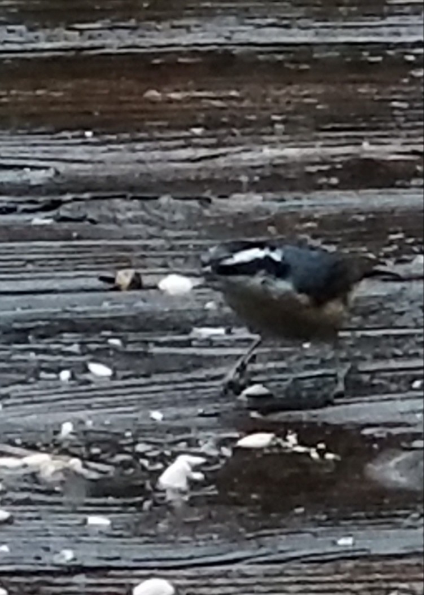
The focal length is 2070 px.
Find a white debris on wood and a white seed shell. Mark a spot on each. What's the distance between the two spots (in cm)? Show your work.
White debris on wood: pixel (180, 474), depth ≈ 98.2 cm
White seed shell: pixel (257, 440), depth ≈ 98.6 cm
Difference in the image plane ≈ 4.0 cm
Depth difference = 98.6 - 98.2 = 0.4 cm
Total distance = √(difference in the image plane² + depth difference²) = √(4.0² + 0.4²) = 4.0 cm
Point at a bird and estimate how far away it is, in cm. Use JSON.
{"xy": [286, 292], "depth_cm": 99.2}
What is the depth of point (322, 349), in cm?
99.9
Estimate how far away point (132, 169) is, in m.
1.036
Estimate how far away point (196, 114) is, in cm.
104.2
